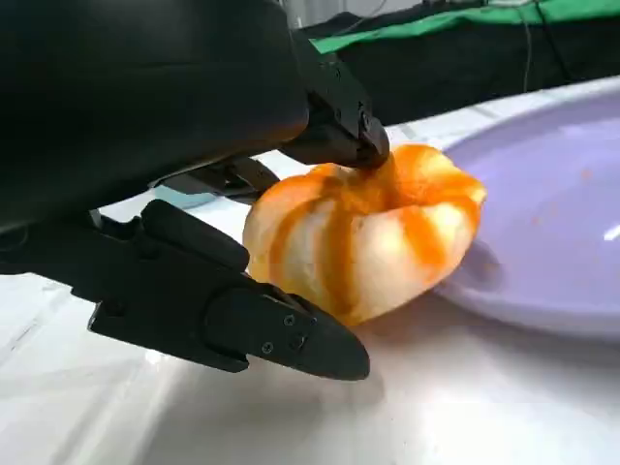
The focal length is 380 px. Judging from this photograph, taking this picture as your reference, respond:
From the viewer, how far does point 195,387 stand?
141mm

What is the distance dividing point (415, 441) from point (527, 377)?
0.041 metres

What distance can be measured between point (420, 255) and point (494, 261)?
73 mm

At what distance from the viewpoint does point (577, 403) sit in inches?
4.09

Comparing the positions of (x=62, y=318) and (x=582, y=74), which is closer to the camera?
(x=62, y=318)

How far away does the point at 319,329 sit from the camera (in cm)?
9.9

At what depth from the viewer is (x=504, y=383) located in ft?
0.375

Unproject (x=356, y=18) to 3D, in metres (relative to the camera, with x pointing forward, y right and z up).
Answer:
(0.971, 0.107, 0.553)

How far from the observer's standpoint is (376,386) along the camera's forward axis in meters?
0.124

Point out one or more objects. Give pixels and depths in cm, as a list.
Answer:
- plate (552, 194): 21.3 cm
- bread (369, 233): 12.0 cm

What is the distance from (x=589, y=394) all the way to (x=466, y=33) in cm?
71.6

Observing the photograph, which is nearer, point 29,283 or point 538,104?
point 29,283

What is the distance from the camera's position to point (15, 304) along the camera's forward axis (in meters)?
0.232

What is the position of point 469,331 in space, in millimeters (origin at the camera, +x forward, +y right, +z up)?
(137, 56, -35)

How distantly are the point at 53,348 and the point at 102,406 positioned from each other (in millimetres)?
63

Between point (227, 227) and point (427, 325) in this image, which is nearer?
point (427, 325)

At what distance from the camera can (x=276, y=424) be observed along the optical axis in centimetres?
11.9

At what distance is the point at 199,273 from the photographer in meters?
0.087
